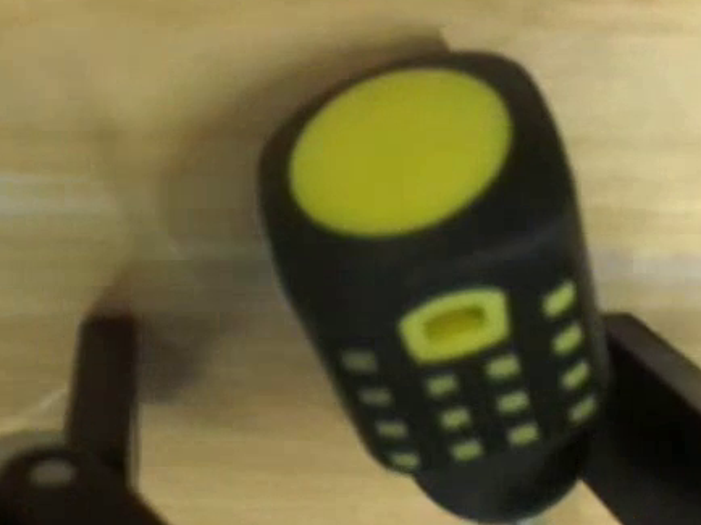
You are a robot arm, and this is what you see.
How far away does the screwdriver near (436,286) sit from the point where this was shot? 12.4 centimeters
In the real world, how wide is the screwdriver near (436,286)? 3.1 centimeters
